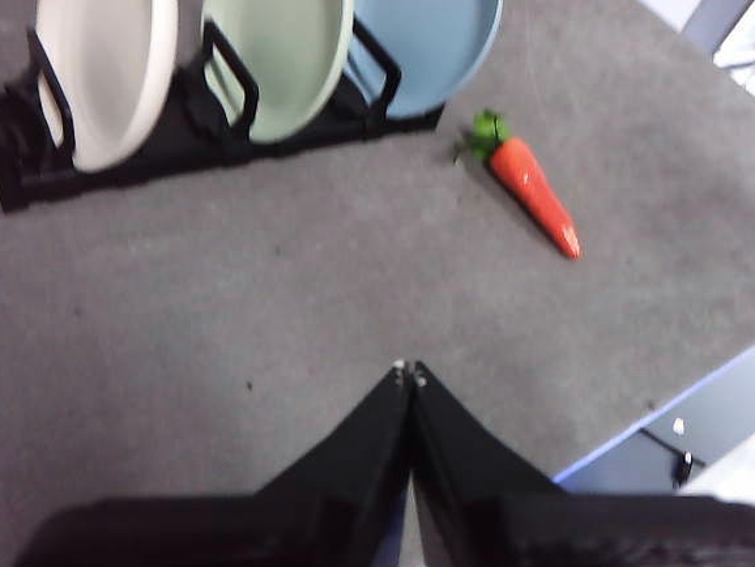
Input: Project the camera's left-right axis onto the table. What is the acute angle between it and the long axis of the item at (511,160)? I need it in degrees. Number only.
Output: 60
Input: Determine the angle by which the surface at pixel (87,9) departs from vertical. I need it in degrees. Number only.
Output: 25
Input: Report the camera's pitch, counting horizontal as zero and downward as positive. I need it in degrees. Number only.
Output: 51
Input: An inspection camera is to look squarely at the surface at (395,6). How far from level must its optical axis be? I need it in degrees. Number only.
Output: 32
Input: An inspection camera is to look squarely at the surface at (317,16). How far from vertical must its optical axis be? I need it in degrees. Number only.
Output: 71
